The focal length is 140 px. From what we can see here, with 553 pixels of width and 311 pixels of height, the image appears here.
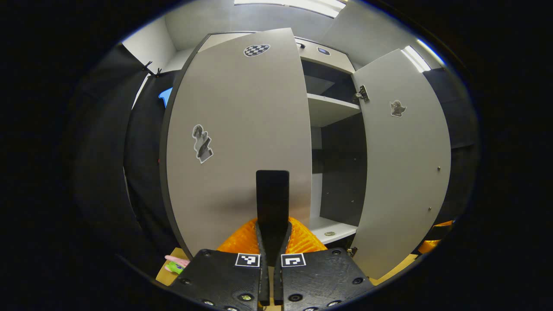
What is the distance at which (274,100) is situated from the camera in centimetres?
22.2

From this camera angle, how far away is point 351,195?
37.5 cm

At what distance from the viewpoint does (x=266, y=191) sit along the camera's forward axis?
0.423 ft

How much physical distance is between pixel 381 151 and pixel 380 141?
0.027 m

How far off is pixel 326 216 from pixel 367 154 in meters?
0.345

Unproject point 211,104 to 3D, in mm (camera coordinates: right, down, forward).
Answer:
(-110, -103, 203)

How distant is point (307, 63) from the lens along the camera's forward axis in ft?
0.950

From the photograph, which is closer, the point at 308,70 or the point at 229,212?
the point at 229,212

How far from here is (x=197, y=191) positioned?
0.639 ft

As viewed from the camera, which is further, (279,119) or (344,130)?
(344,130)

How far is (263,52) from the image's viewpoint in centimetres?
22.2

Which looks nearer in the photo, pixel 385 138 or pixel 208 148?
pixel 208 148

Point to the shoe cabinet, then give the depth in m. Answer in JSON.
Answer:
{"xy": [332, 110], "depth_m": 0.336}

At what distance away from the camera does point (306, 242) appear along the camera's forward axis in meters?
0.086

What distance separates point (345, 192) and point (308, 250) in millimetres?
398

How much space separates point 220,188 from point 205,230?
0.328 ft

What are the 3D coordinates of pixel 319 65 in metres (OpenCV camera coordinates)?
(0.123, -0.293, 0.294)

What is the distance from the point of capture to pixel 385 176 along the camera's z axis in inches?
9.89
